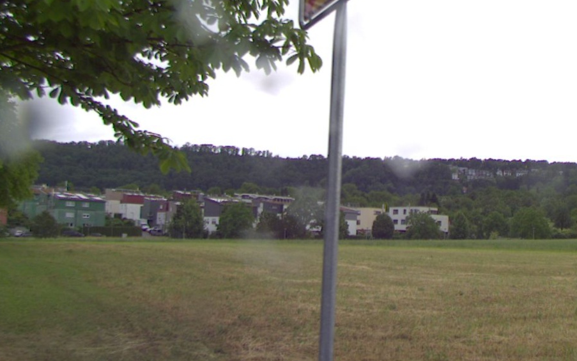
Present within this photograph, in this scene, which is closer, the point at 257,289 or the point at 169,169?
the point at 169,169

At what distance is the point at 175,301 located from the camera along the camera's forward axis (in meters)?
9.60

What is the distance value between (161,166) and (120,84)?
3.82 ft

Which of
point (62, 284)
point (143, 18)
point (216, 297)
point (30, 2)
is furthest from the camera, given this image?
point (62, 284)

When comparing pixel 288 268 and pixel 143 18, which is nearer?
pixel 143 18

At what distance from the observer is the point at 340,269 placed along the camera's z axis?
18.9 m

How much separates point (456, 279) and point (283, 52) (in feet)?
41.5

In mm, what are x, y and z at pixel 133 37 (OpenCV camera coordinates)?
(-976, -870, 4142)

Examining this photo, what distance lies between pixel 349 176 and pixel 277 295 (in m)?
8.00

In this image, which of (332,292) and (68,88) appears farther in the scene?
(332,292)

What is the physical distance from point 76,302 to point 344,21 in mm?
8464

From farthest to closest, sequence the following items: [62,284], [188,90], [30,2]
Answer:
[62,284] > [188,90] > [30,2]

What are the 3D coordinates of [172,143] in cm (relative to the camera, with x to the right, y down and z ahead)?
(-101, -31, 573)

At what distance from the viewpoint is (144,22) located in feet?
12.5

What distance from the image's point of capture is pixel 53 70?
544cm

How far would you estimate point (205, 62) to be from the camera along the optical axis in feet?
13.0

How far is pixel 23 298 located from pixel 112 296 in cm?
135

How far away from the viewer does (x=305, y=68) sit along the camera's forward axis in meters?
4.13

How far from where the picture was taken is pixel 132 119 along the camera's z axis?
565 centimetres

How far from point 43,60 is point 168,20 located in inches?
80.3

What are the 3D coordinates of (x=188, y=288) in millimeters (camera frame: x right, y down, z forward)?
(-1831, 1911, 11822)

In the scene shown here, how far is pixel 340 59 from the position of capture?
2615 millimetres

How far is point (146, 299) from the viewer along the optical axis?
33.3 feet
